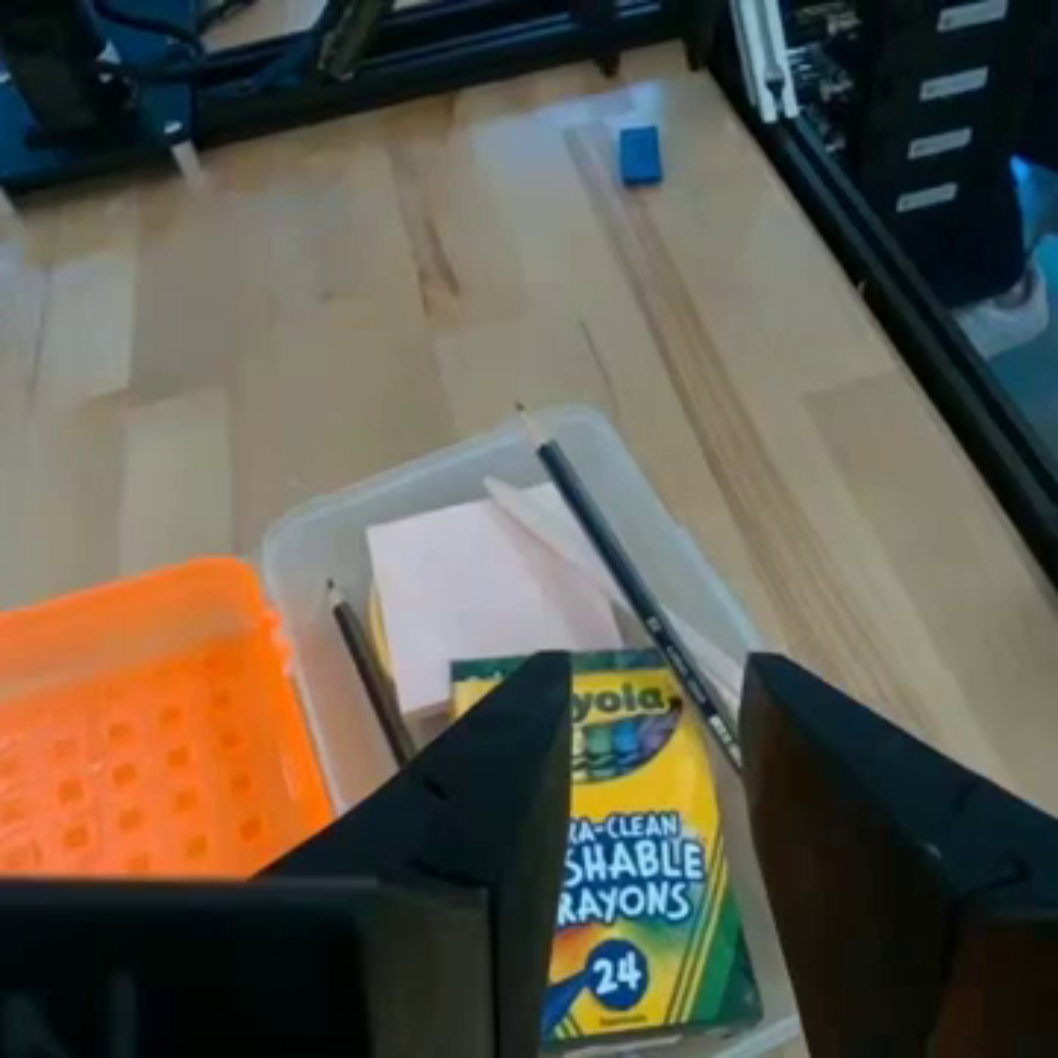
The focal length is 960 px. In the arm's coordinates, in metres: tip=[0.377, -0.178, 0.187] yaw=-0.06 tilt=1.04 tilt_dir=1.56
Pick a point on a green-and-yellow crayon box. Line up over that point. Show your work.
Green-and-yellow crayon box: at (624, 856)
Going straight down, the gripper lands at: (671, 1029)
Error right in the picture: about -0.009 m
Error up in the picture: about 0.041 m
Picture right, in the arm's axes = (cos(yaw), sin(yaw)) = (cos(-0.06), sin(-0.06)) = (0.998, -0.060)
Picture up, in the arm's axes = (-sin(yaw), cos(yaw)) = (0.060, 0.998)
Move = error right * picture right + error up * picture up = -0.009 * (0.998, -0.060) + 0.041 * (0.060, 0.998) = (-0.007, 0.041) m
Target = tip + move = (0.377, -0.178) + (-0.007, 0.041) = (0.370, -0.137) m
Length of the move = sqrt((-0.007)^2 + 0.041^2) = 0.042 m
Lined up already (within 0.02 m)? 0.042 >= 0.02, so no
